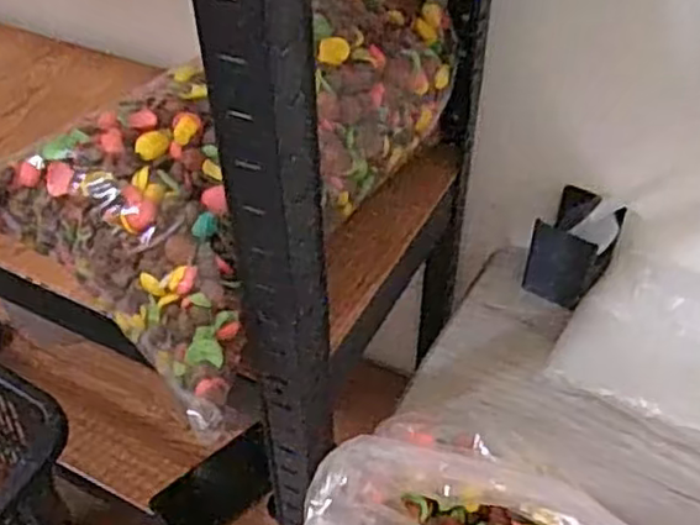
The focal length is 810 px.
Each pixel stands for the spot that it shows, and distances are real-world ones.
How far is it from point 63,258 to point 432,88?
0.303m

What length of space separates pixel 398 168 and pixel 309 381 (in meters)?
0.183

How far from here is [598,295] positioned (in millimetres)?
699

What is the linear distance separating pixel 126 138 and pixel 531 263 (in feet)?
1.270

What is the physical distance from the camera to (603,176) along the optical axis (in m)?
0.700

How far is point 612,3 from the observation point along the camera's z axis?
636 millimetres

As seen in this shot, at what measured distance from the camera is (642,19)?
0.627 metres

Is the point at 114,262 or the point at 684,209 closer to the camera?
the point at 114,262

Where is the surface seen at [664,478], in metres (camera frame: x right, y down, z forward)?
(0.227, 0.158, 0.601)

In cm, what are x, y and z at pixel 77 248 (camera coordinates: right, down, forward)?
(-17.7, -0.9, 50.7)

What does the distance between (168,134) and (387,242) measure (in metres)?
0.207

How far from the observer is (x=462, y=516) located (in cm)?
45.9

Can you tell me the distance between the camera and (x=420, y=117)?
0.634 metres

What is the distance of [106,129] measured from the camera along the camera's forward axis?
19.86 inches

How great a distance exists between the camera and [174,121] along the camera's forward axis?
1.670 ft

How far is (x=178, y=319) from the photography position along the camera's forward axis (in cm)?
48.6

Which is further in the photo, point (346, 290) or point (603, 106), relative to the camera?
point (603, 106)

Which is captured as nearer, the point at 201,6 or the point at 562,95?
the point at 201,6

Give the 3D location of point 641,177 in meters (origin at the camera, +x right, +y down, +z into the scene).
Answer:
(0.229, -0.066, 0.673)

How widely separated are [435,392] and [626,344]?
152 millimetres

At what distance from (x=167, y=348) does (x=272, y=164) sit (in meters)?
0.160

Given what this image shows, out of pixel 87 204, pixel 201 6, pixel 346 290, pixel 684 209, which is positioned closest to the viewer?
pixel 201 6

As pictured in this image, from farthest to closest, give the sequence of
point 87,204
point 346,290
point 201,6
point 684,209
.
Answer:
point 684,209 → point 346,290 → point 87,204 → point 201,6
